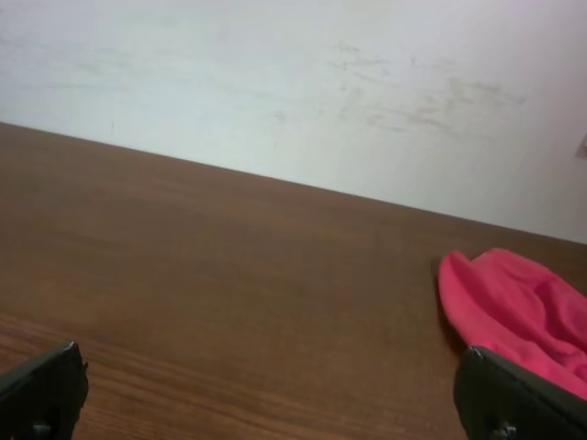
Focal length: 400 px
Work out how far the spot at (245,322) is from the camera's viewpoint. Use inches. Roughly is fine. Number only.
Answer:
14
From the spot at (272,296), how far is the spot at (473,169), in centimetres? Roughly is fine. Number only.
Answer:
38
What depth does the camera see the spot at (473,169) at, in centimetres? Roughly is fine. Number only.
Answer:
59
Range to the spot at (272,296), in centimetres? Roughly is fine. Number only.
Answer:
38
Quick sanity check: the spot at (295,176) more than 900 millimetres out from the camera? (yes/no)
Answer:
no
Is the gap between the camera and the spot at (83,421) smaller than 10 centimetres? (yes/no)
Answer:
no
